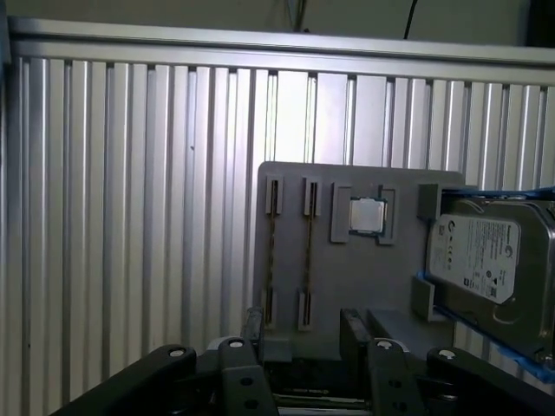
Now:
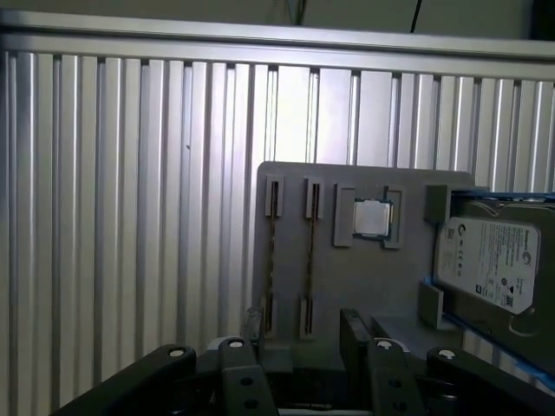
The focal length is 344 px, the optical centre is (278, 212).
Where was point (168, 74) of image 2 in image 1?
[173, 78]
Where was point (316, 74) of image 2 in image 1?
[314, 78]
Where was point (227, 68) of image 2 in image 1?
[229, 73]
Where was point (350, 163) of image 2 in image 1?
[347, 163]
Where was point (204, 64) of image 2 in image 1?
[207, 69]
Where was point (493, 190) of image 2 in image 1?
[483, 188]
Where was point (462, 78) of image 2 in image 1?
[453, 82]
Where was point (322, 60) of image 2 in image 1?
[319, 65]
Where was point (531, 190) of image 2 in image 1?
[519, 188]
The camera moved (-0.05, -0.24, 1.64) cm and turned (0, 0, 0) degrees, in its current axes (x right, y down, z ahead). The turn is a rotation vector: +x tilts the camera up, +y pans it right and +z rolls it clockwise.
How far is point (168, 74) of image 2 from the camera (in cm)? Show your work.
Same point in image 1: (173, 78)
Lens distortion: small
Corrected for the turn = (173, 78) rotated by (0, 0, 0) degrees = (173, 78)
Disparity in x = 173 - 168 = 5 px, too small to triangulate
Estimated depth ≈ 31.7 cm
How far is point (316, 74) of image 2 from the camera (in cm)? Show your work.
Same point in image 1: (314, 78)
Lens distortion: small
Corrected for the turn = (314, 78) rotated by (0, 0, 0) degrees = (314, 78)
Disparity in y = 78 - 74 = 4 px, too small to triangulate
Estimated depth ≈ 32.4 cm
